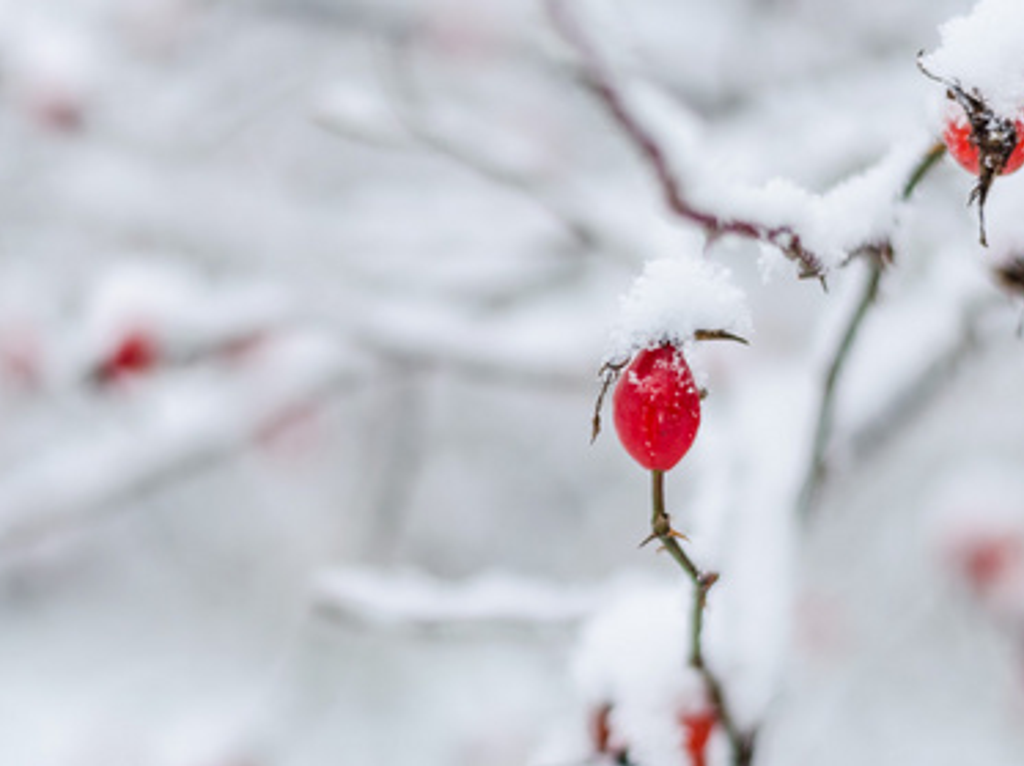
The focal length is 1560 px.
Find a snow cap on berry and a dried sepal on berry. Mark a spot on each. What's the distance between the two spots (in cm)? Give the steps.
Snow cap on berry: pixel (676, 308), depth ~ 17.8 cm
Dried sepal on berry: pixel (984, 138), depth ~ 17.1 cm
Difference across the image ~ 3.7 cm
Depth difference = 17.8 - 17.1 = 0.7 cm
Straight-line distance = sqrt(difference across the image**2 + depth difference**2) = sqrt(3.7**2 + 0.7**2) = 3.8 cm
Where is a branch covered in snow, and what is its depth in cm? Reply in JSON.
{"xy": [451, 599], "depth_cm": 27.1}
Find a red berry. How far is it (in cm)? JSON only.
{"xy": [657, 407], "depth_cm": 18.1}
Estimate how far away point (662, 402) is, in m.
0.181
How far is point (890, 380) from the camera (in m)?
0.330
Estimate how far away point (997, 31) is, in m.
0.169
